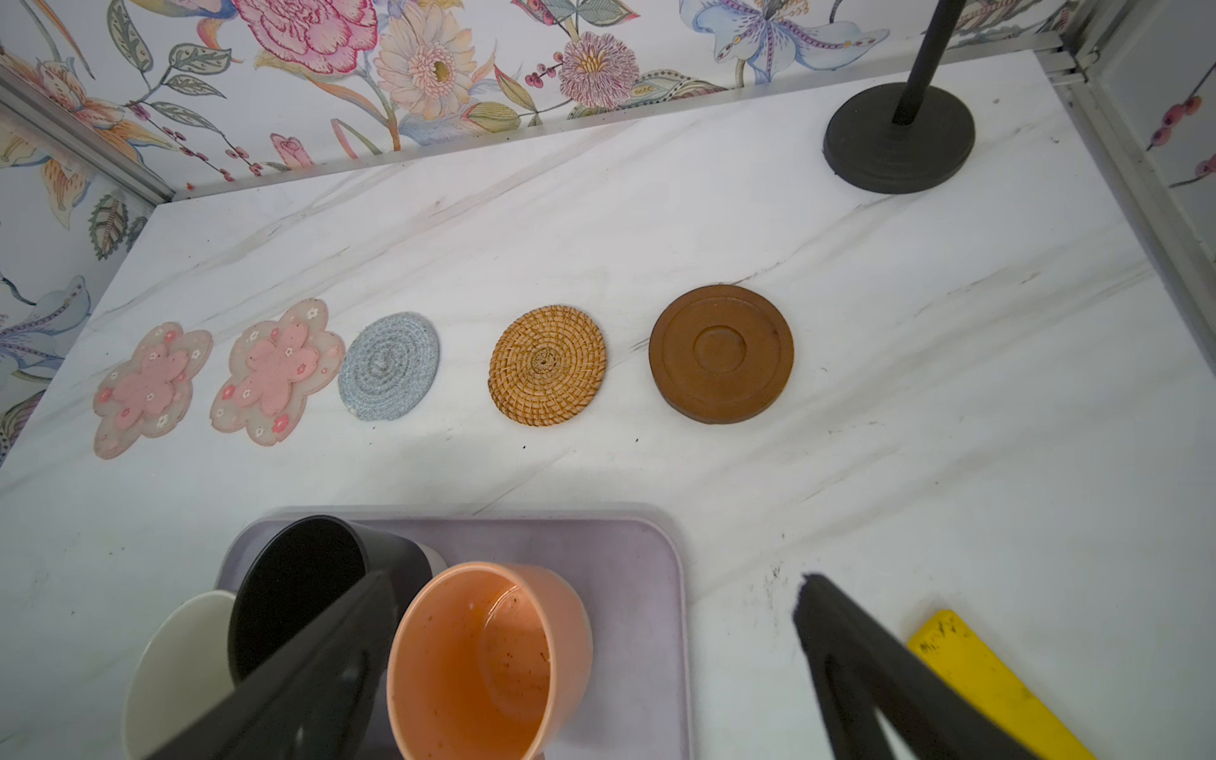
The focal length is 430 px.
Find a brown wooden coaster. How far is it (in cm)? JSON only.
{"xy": [719, 336], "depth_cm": 34.1}
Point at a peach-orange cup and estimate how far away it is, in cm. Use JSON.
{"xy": [491, 645], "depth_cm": 28.6}
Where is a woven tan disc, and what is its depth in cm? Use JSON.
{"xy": [551, 354], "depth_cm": 37.3}
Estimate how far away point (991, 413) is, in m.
0.28
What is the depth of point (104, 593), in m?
0.39
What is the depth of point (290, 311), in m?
0.48
